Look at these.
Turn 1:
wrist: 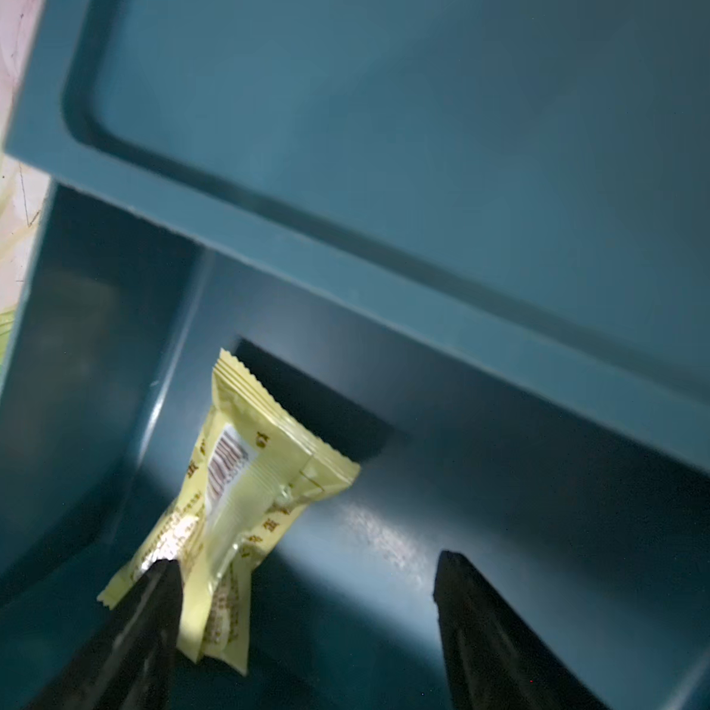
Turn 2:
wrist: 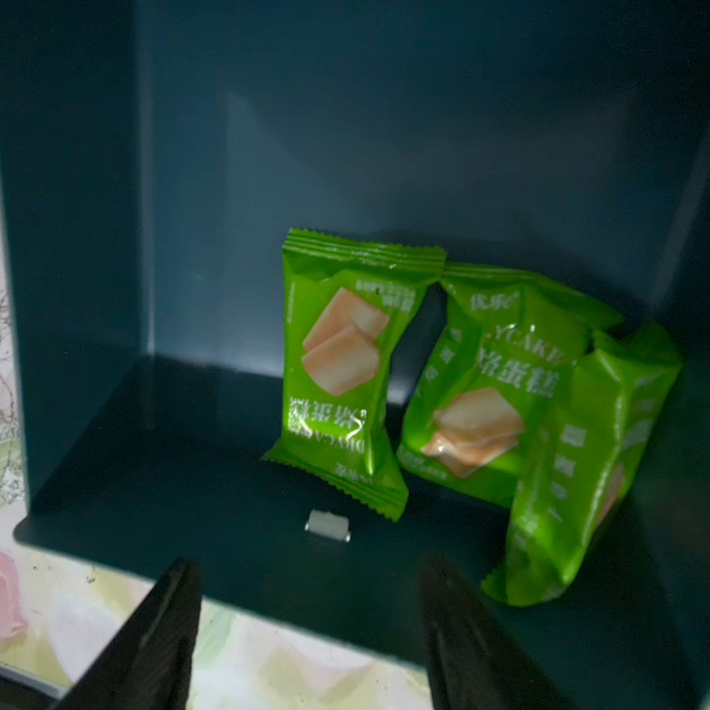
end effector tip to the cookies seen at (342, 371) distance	6 cm
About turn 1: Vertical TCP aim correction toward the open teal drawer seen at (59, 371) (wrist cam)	up
